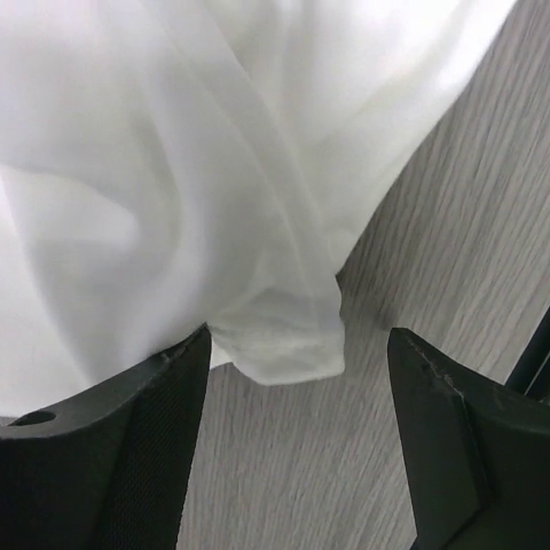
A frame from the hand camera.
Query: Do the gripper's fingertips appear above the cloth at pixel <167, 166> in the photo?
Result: No
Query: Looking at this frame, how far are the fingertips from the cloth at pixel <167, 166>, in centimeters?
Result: Roughly 6.9 cm
